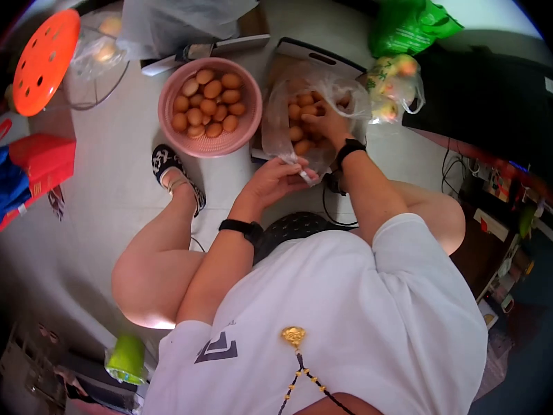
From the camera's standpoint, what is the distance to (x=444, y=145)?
0.732 metres

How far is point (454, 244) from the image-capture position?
0.298 m

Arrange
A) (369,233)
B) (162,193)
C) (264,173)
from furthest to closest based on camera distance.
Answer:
(162,193) > (264,173) > (369,233)

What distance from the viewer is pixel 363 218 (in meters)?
0.351

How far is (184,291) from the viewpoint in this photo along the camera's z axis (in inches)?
10.96

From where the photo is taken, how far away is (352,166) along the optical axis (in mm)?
375

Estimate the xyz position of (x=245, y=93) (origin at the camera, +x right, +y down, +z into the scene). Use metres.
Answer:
(-0.085, -0.321, 0.530)

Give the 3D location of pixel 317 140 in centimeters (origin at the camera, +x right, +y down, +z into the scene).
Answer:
(12.7, -20.9, 62.8)

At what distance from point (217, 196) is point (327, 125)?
1.389 ft

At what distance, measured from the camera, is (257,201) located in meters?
0.402

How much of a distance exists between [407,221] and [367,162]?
0.479 ft

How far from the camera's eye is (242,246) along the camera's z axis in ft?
1.144

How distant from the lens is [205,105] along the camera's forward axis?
19.52 inches

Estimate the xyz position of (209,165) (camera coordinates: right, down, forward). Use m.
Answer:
(-0.208, -0.135, 0.638)

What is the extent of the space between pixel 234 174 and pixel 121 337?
1.199 metres

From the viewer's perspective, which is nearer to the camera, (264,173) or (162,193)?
(264,173)

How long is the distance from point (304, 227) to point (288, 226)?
5.1 centimetres

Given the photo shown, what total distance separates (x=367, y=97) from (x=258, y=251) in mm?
400

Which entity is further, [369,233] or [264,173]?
[264,173]

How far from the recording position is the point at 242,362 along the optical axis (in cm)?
14.2

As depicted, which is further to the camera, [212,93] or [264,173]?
[212,93]

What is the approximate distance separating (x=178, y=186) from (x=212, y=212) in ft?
0.584

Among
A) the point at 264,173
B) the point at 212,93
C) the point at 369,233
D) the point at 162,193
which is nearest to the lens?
the point at 369,233
